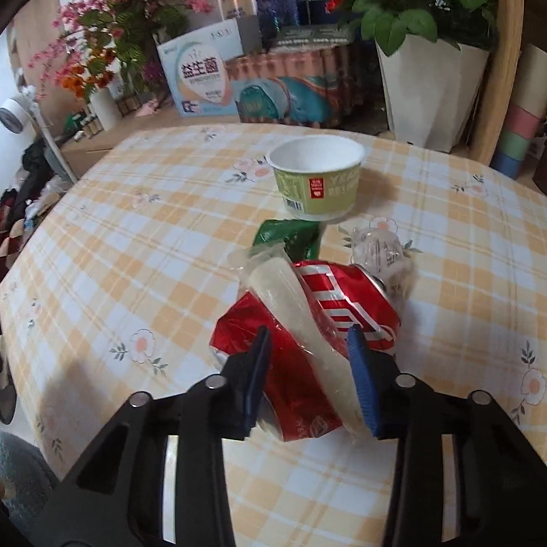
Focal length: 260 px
Query: Is the green paper cup's width bigger than 0.04 m?
a. Yes
b. No
Result: a.
Query: What distance is the green paper cup from the camera at?
a. 0.192 m
b. 0.379 m
Result: a.
Query: Checking: how far is the crushed red can at x=296, y=409 from my camera right now?
a. 0.112 m
b. 0.060 m
c. 0.208 m
Result: a.
